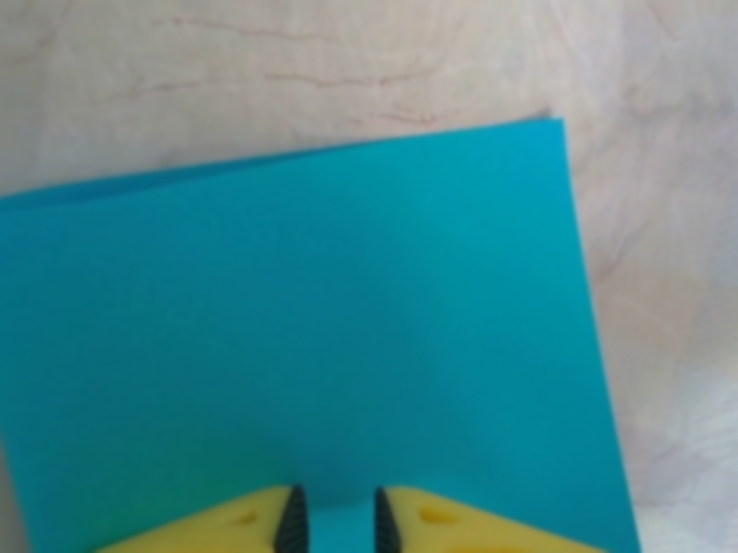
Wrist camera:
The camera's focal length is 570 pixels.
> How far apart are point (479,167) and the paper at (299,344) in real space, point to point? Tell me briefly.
41 millimetres
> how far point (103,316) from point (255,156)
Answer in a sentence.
The distance is about 27 millimetres.
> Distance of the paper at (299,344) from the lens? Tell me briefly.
Somewhere near 78 millimetres.
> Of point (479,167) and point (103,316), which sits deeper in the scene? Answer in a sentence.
Point (479,167) sits farther back.
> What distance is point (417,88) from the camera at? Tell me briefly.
86 millimetres.
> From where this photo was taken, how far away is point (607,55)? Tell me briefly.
115 millimetres from the camera.
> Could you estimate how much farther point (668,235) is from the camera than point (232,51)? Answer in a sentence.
Point (668,235) is 86 millimetres farther back.
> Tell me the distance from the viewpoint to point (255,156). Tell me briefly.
72 millimetres.
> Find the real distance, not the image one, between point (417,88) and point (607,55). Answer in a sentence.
That's roughly 51 millimetres.
